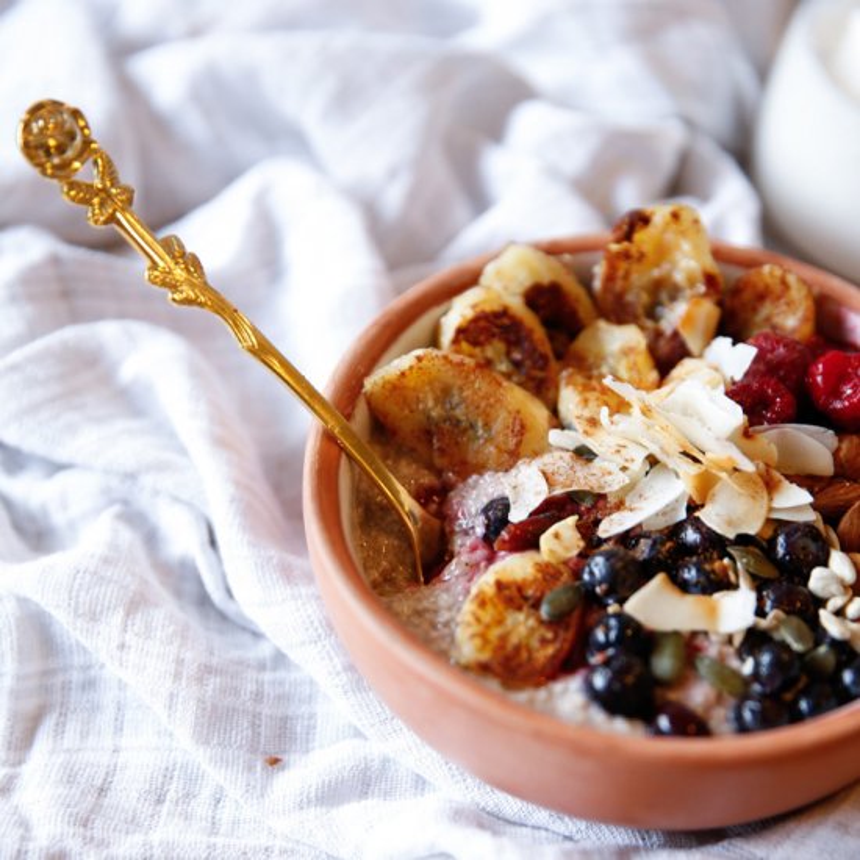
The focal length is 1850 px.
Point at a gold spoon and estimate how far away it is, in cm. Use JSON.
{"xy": [186, 283], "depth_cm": 38.9}
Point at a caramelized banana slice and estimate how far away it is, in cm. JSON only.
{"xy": [457, 412], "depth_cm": 39.9}
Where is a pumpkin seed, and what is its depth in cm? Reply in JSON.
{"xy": [721, 676], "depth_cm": 34.8}
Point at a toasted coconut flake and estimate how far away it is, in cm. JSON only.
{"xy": [690, 609], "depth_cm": 35.6}
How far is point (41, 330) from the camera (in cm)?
47.2
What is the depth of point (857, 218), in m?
0.474
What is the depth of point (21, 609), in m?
0.416
